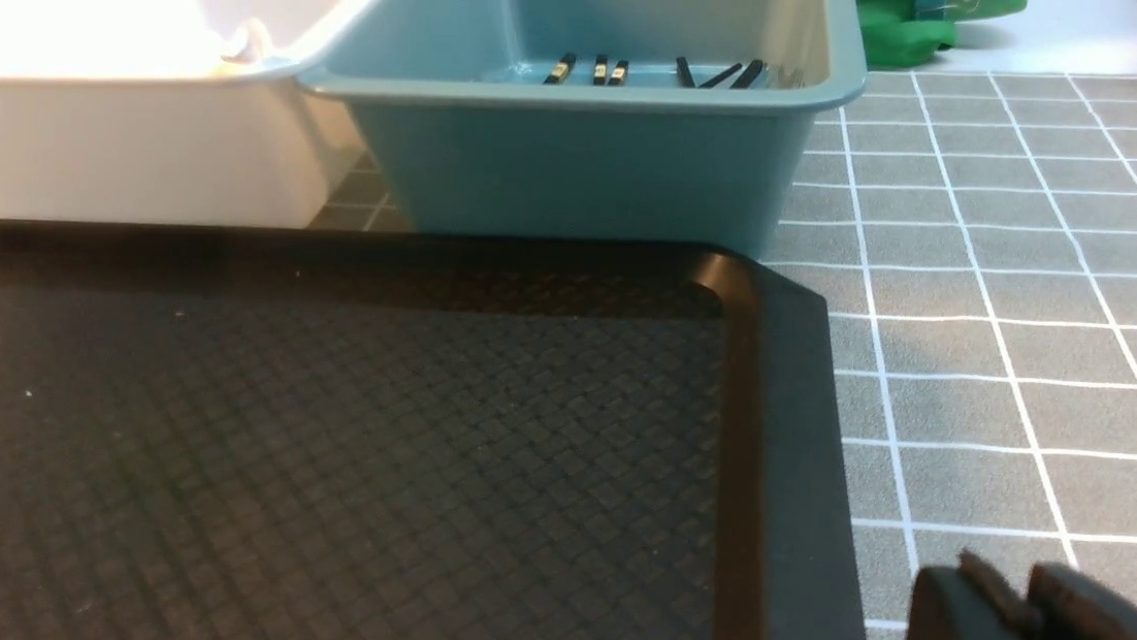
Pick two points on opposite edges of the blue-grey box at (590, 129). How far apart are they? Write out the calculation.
Physical size ≈ 18.2 cm
Edge pixels: (358, 129), (810, 129)
Size in pixels = 810 - 358 = 452 px
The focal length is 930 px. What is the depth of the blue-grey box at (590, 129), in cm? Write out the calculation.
Depth = focal length · physical size / size in pixels = 930 · 18.2 / 452 = 37.4 cm
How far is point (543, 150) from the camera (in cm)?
38.4
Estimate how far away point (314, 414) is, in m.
0.354
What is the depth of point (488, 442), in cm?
34.1
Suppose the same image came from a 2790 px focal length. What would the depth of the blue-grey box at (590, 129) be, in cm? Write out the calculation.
Depth = focal length · physical size / size in pixels = 2790 · 18.2 / 452 = 112.3 cm
